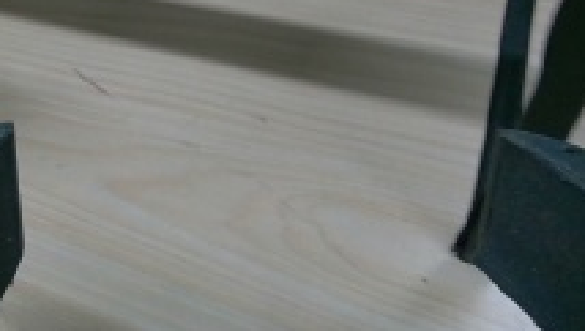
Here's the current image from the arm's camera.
Compared with the point at (25,94), is the point at (304,261) farther from the camera?
=> no
Guess how far the point at (326,315) is from the lens. [centimetres] A rough figure will do. Leave out the unit.
=> 22
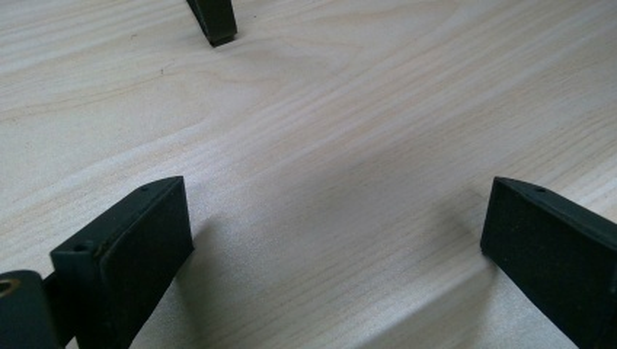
Compared with the point at (414,16), is the point at (194,288) farther from the camera?
=> no
Guess how far the point at (416,135) is from the lens. [centimetres] A rough figure will do. Leave out the unit.
=> 12
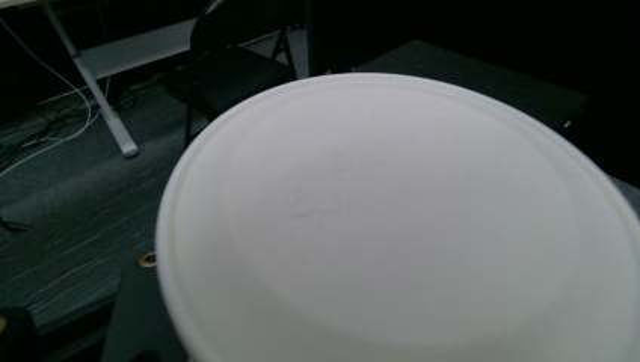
Compared with the point at (18,216), is the point at (520,80) farther from the camera?
=> no
Guess how far the point at (91,151) is from the lens. [centimetres] A rough figure will do. Leave out the unit.
=> 163
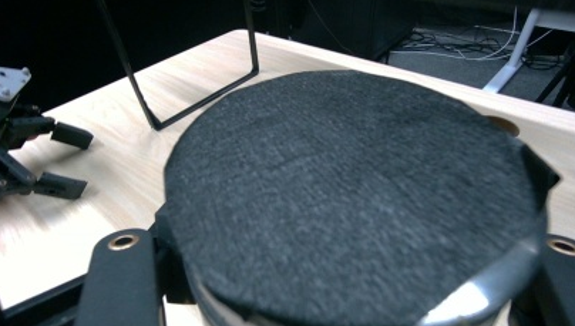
Compared with the point at (148,295), is the point at (157,101) farther from the camera?
=> yes
Guess how far the point at (550,32) is from the lens. [centimetres] A rough figure will do. Leave out the unit.
=> 159
